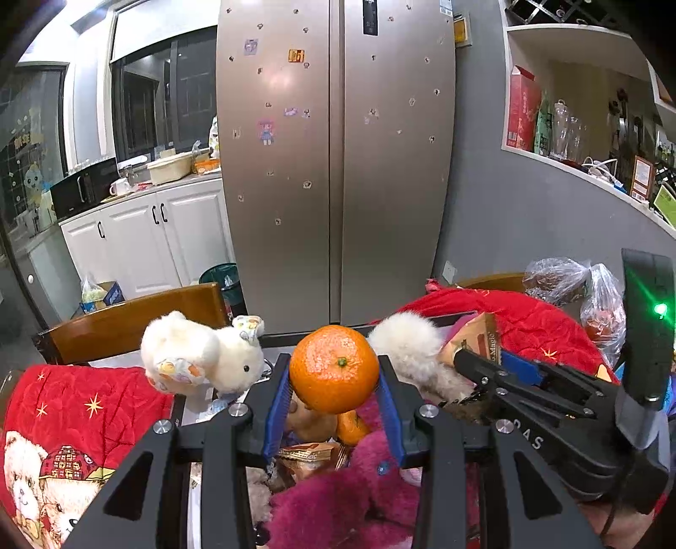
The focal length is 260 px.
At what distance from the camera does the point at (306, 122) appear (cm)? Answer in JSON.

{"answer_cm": 74.6}

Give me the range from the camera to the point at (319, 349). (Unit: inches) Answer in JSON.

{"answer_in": 3.9}

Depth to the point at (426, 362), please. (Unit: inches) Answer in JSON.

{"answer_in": 6.8}

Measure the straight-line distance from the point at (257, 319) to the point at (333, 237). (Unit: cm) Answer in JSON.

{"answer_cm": 84.7}

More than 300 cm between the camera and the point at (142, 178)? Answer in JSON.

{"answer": false}

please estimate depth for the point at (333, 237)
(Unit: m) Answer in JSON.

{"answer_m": 1.035}

